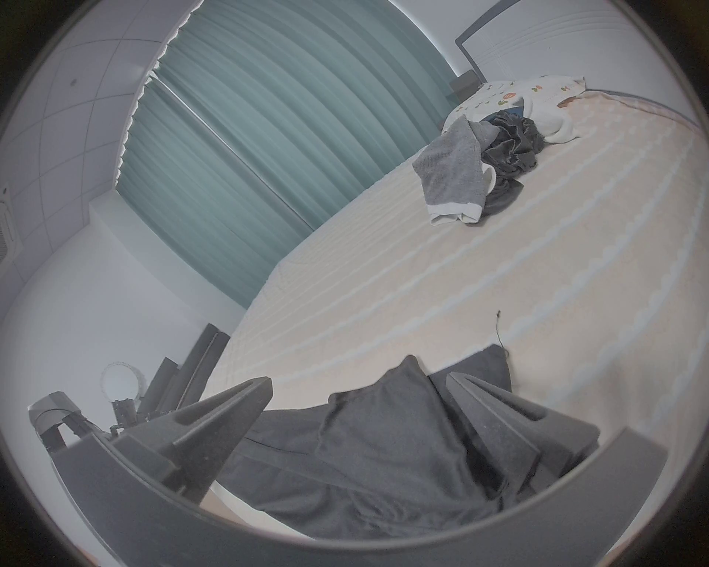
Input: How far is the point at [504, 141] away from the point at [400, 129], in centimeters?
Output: Around 121.1 centimeters
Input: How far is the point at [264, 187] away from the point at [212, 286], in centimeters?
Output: Around 158.1 centimeters
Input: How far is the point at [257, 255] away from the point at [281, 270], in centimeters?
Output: Around 89.7 centimeters
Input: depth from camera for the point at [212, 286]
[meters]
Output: Around 2.188 meters
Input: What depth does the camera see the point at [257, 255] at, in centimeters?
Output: Around 190.9 centimeters
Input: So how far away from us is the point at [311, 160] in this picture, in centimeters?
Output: Around 131.8 centimeters
